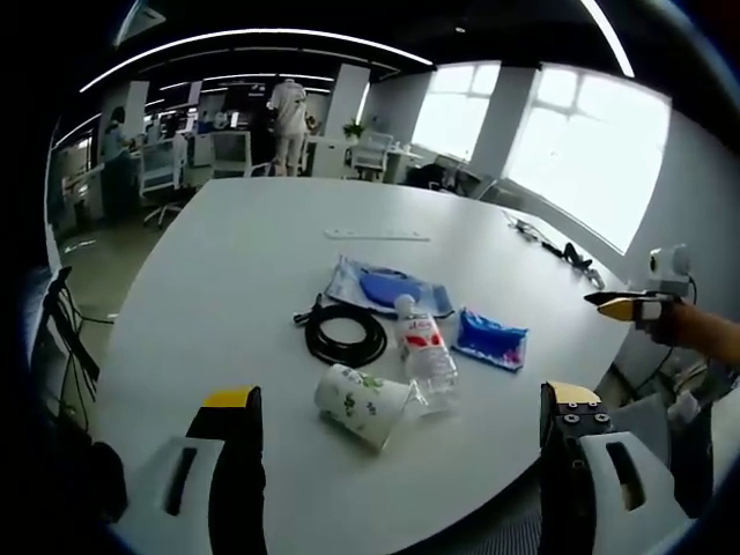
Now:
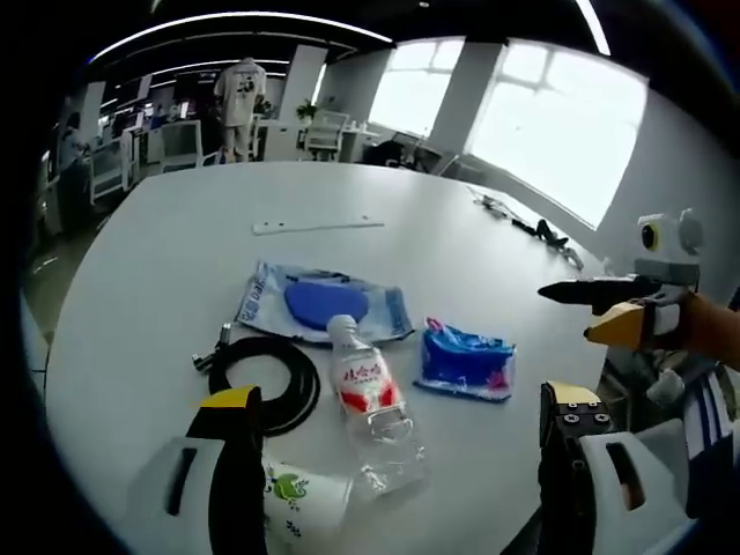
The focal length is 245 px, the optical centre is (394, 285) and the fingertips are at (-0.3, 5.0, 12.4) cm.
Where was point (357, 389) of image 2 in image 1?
[418, 335]
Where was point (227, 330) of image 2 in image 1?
[321, 297]
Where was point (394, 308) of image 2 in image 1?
[439, 299]
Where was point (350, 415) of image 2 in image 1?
[412, 350]
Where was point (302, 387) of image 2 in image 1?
[375, 338]
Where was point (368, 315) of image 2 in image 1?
[420, 301]
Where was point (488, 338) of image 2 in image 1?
[508, 327]
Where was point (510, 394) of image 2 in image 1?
[522, 366]
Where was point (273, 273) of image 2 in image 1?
[351, 266]
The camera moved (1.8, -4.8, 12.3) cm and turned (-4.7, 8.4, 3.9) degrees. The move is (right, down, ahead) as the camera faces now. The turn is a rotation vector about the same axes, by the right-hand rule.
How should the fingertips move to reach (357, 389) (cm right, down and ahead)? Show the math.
Match in image 1: (418, 335)
Lens distortion: too large to triangulate
Estimated depth ≈ 18.0 cm
Right of the camera ≈ -2.9 cm
Down from the camera ≈ 8.3 cm
Offset = (right, down, depth) − fingertips = (-2.9, 8.3, 18.0) − (-0.3, 5.0, 12.4) = (-2.6, 3.3, 5.6) cm
Between the fingers? no
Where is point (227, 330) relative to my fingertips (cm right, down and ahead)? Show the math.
Match in image 1: (321, 297)
Lens distortion: too large to triangulate
Estimated depth ≈ 21.3 cm
Right of the camera ≈ -17.7 cm
Down from the camera ≈ 4.8 cm
Offset = (right, down, depth) − fingertips = (-17.7, 4.8, 21.3) − (-0.3, 5.0, 12.4) = (-17.4, -0.2, 8.9) cm
Between the fingers? no
